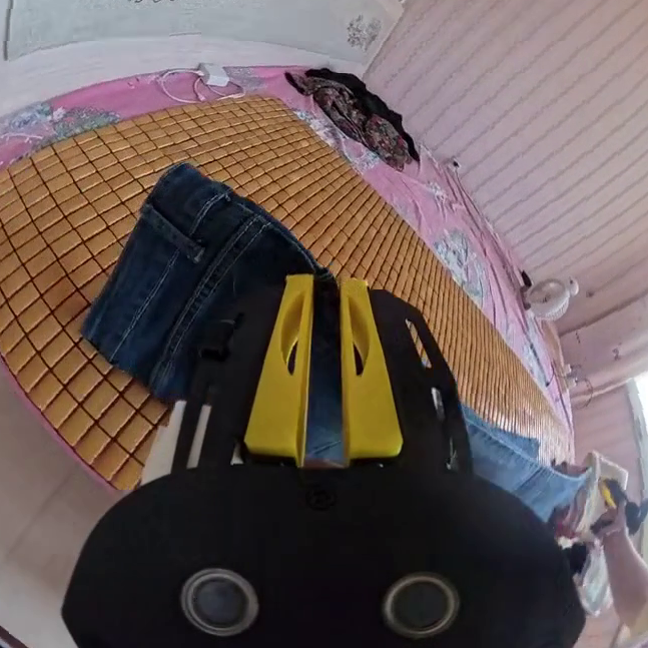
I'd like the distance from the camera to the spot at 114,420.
0.262 m
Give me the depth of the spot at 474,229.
1.355 m
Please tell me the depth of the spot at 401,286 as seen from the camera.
0.679 m
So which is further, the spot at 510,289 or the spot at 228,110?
the spot at 510,289
